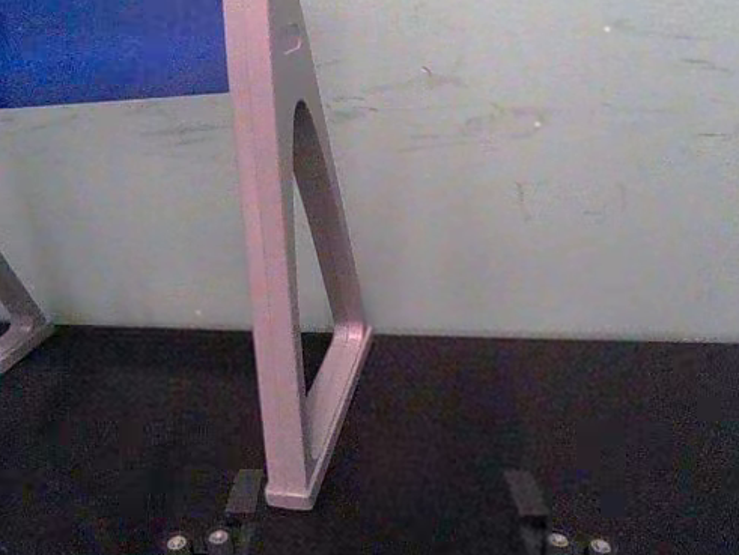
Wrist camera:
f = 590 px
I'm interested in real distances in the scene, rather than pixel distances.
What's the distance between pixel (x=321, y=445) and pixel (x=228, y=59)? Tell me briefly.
I get 20.7 cm.
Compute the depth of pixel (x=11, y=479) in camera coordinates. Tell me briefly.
About 34.5 cm from the camera.
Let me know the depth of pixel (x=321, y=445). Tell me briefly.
It's about 33.3 cm away.
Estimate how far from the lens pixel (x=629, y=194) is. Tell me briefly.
Roughly 38.0 cm.
